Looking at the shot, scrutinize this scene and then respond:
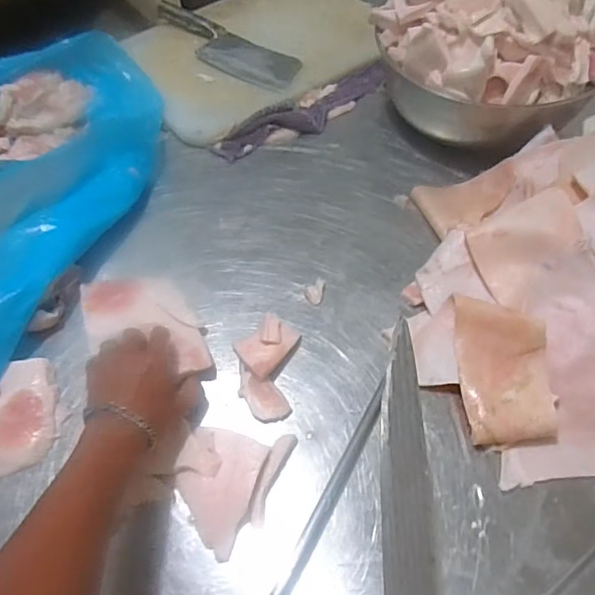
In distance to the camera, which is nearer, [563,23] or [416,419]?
[416,419]

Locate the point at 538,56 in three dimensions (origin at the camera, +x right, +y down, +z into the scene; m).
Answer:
(0.294, -0.294, 0.643)

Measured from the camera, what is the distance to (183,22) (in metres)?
0.890

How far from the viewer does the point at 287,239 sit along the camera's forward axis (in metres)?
0.689

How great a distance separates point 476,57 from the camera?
2.160 feet

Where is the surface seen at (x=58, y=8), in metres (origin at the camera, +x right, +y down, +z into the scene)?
(-0.953, -1.148, 2.081)

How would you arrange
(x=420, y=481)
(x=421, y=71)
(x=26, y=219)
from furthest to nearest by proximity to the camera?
(x=421, y=71) → (x=26, y=219) → (x=420, y=481)

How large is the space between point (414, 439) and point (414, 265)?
12.26 inches

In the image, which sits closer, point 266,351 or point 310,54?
point 266,351

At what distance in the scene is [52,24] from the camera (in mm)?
2128

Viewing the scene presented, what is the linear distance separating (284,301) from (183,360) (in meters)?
0.144

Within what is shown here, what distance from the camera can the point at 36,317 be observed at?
0.590 meters

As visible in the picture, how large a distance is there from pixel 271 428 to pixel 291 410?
2.8cm

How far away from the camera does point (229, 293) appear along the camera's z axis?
63.5cm

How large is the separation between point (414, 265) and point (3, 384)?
502 millimetres

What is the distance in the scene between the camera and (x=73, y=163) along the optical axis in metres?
0.657

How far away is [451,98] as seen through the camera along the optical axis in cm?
69.8

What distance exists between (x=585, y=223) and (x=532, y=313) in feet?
0.374

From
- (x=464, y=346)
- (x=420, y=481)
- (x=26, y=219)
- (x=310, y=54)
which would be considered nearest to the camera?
(x=420, y=481)

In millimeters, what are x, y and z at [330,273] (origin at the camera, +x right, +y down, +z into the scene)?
(41, -31, 654)

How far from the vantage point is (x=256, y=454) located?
50.8cm

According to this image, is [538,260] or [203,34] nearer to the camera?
[538,260]

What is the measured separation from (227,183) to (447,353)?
15.54 inches
